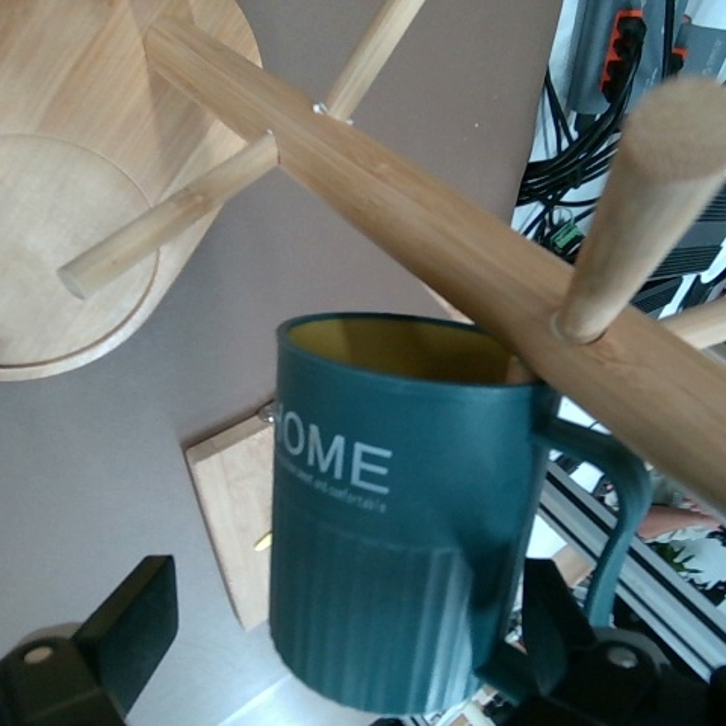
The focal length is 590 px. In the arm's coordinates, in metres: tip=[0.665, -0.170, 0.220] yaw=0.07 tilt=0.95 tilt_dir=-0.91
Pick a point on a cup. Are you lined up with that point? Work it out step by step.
Cup: at (397, 530)
Where the gripper would land if lowered straight down: (349, 591)
Offset right in the picture: about 0.012 m
Offset up in the picture: about 0.032 m
Picture right, in the arm's axes = (cos(yaw), sin(yaw)) = (cos(0.07), sin(0.07)) = (0.998, 0.070)
Picture up, in the arm's axes = (-sin(yaw), cos(yaw)) = (-0.070, 0.998)
Move = offset right * picture right + offset up * picture up = 0.012 * (0.998, 0.070) + 0.032 * (-0.070, 0.998) = (0.010, 0.033) m
Goal = tip + move = (0.665, -0.170) + (0.010, 0.033) = (0.675, -0.137) m
Distance to move = sqrt(0.010^2 + 0.033^2) = 0.034 m
Lined up (within 0.02 m)? 0.034 >= 0.02, so no
